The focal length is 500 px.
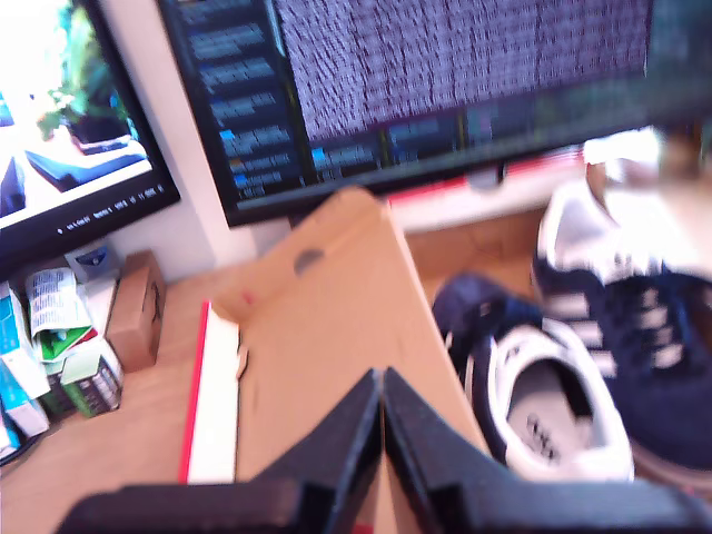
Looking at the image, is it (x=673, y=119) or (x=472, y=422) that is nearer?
(x=472, y=422)

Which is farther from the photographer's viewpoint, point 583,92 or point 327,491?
point 583,92

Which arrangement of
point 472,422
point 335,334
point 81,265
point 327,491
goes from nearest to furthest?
point 327,491 → point 472,422 → point 335,334 → point 81,265

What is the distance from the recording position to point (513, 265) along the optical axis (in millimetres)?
562

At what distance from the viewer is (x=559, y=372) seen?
39.6 cm

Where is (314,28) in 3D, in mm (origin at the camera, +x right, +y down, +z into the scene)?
(-48, -218, 442)

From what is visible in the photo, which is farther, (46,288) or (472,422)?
(46,288)

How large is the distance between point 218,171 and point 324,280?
147mm

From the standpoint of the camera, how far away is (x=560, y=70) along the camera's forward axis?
498mm

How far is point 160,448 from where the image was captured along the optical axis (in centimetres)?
44.1

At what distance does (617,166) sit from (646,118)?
177 millimetres

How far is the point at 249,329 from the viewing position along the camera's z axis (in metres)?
0.534

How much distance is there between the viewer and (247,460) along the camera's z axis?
40.0cm

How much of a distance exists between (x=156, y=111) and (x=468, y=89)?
1.062ft

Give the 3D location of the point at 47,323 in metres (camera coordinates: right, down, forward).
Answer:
(-0.290, 0.041, 0.457)

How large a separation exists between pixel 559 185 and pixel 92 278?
0.527 metres

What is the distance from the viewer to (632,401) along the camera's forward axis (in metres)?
0.366

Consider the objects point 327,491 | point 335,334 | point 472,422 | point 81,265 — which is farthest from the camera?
point 81,265

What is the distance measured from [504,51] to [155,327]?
45.8 centimetres

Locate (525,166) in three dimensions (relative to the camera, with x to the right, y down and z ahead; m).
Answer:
(0.164, -0.116, 0.527)

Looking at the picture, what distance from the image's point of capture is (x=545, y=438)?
369mm

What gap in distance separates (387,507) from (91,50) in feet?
1.472

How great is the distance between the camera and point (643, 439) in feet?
1.151
